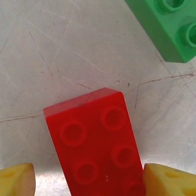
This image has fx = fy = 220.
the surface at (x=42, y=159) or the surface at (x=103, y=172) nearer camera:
The surface at (x=103, y=172)
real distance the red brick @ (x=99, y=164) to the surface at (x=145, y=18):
6.2 cm
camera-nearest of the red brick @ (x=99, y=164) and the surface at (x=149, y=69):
The red brick @ (x=99, y=164)
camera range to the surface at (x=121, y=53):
10.3 cm
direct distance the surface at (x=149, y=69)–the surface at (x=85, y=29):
3.5 cm
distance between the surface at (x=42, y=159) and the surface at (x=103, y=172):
3.6 cm
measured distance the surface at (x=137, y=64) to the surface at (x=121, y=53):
0.9 cm
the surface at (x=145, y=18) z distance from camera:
9.2 cm
